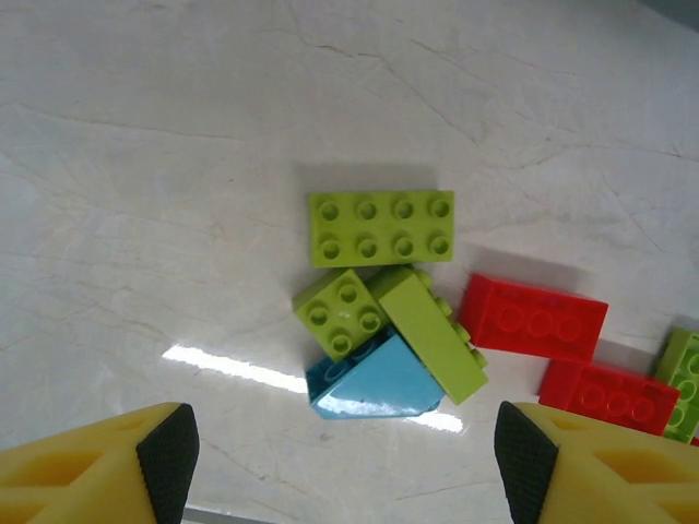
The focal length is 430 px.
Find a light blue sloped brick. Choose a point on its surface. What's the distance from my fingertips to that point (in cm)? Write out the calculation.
Where the fingertips would meet: at (346, 425), depth ≈ 9.3 cm
Light blue sloped brick: at (377, 382), depth ≈ 18.4 cm
Ahead = object depth − fingertip depth = 18.4 − 9.3 = 9.1 cm
Right of the fingertips ≈ 1.4 cm
Down from the fingertips ≈ 1.6 cm
Straight-line distance = √(ahead² + right² + down²) = √(9.1² + 1.4² + 1.6²) = 9.3 cm
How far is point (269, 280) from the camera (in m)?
0.200
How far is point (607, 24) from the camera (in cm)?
20.4
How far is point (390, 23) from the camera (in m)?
0.188
